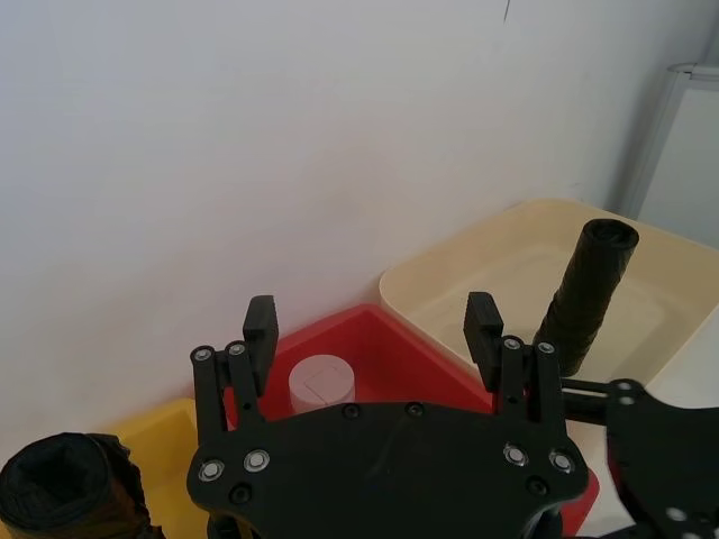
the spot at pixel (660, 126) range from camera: 33 in
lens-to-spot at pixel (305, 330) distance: 16 in
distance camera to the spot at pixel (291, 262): 15 in
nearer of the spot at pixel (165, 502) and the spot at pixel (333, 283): The spot at pixel (165, 502)
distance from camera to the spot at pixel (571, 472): 4 in
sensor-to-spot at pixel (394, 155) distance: 17 in
